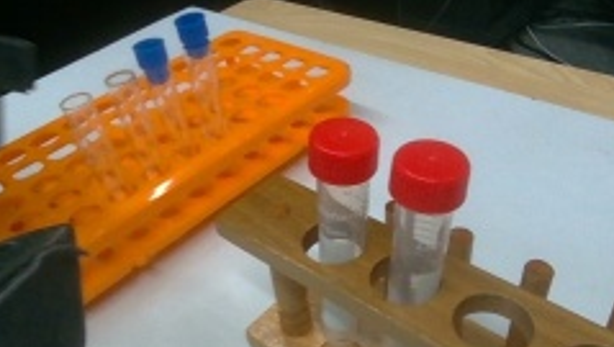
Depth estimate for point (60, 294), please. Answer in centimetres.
7.6
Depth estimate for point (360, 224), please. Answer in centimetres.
17.8
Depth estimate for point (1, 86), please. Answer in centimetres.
26.7
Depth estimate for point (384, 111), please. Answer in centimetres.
41.9
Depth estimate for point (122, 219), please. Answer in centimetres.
28.0
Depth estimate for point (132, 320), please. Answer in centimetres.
28.5
